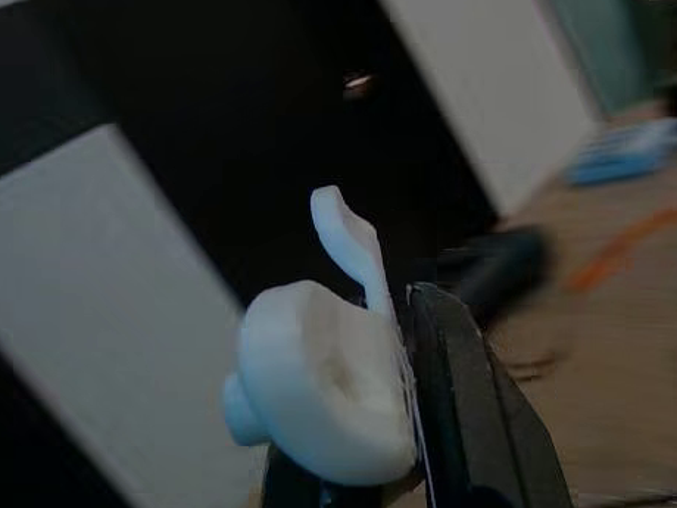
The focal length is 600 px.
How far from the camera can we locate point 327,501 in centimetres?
6.8

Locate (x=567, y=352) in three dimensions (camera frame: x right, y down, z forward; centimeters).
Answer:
(17.5, 7.5, 45.7)

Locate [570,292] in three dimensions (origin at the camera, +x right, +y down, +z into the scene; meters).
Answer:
(0.208, 0.034, 0.535)

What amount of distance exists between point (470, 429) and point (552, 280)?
534 millimetres

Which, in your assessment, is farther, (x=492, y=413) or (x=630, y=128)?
(x=630, y=128)

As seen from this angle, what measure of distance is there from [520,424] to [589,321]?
44.8 cm

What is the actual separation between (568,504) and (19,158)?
0.999 m

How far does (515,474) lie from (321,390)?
2.4 cm

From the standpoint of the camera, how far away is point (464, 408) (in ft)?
0.233

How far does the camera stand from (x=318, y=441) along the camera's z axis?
0.064 meters

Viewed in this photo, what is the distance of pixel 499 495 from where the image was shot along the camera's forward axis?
0.065 m

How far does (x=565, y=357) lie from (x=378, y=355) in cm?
42.0

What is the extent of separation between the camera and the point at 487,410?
0.072 meters

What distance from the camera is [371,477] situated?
6.6 centimetres

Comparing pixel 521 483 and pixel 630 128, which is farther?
pixel 630 128

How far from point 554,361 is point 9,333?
785 millimetres

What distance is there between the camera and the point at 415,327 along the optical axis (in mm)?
86

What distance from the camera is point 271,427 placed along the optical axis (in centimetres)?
6.3

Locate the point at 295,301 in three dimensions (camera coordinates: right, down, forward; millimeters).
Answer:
(-5, 5, 69)

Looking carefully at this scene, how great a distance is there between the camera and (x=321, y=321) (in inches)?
2.81
